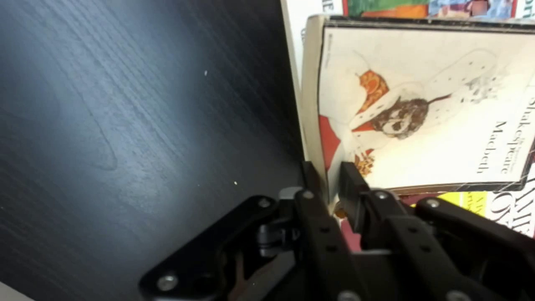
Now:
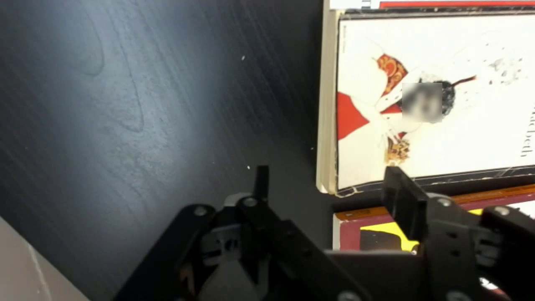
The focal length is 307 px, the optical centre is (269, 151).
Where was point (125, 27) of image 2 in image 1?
[72, 65]
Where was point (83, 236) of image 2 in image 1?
[82, 281]
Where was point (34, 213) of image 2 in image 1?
[27, 269]
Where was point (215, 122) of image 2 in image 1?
[191, 144]
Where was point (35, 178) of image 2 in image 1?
[18, 235]
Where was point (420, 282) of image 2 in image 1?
on the gripper
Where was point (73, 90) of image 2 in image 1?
[34, 141]
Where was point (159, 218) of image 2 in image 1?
[155, 249]
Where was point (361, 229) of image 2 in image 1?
hidden
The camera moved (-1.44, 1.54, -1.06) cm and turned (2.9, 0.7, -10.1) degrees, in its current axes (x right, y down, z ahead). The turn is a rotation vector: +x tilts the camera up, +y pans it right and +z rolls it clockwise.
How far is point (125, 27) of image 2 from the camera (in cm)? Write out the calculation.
Match in image 1: (72, 65)
Lens distortion: small
Corrected for the turn = (72, 65) rotated by (-2.9, -0.7, 10.1) degrees = (86, 48)
Disparity in x = 86 - 125 = -39 px
Pixels from centre = 86 - 269 = -183 px
Depth = (focal length * move right - pixels from centre * move ahead) / disparity = (307 * (-1.44) - (-183) * (-1.06)) / (-39) = (-442.08 - 193.98) / (-39) = -636.06 / (-39) = 16.3 cm
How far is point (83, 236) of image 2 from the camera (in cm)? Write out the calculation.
Match in image 1: (82, 281)
Lens distortion: small
Corrected for the turn = (82, 281) rotated by (-2.9, -0.7, 10.1) degrees = (51, 264)
Disparity in x = 51 - 83 = -32 px
Pixels from centre = 51 - 269 = -218 px
Depth = (focal length * move right - pixels from centre * move ahead) / disparity = (307 * (-1.44) - (-218) * (-1.06)) / (-32) = (-442.08 - 231.08) / (-32) = -673.16 / (-32) = 21.0 cm
